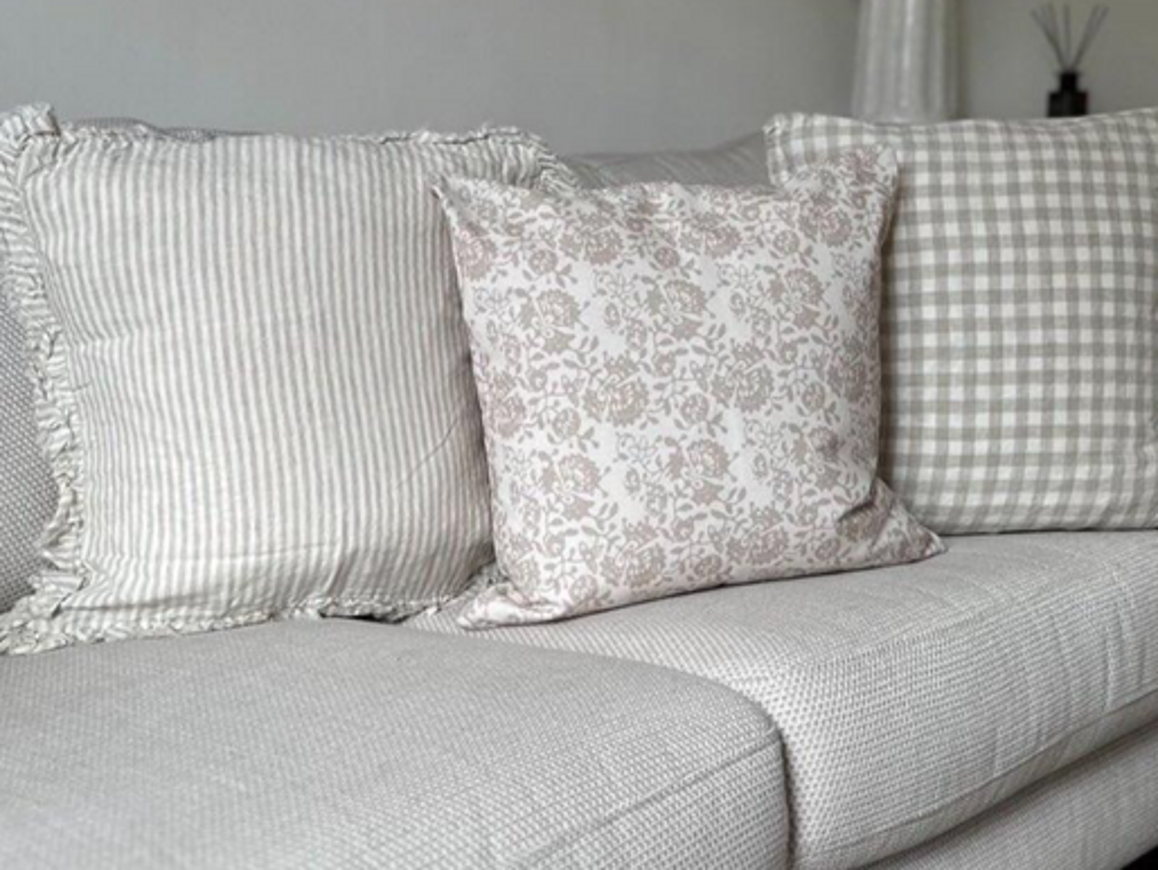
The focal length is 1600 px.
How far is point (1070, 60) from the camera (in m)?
3.441
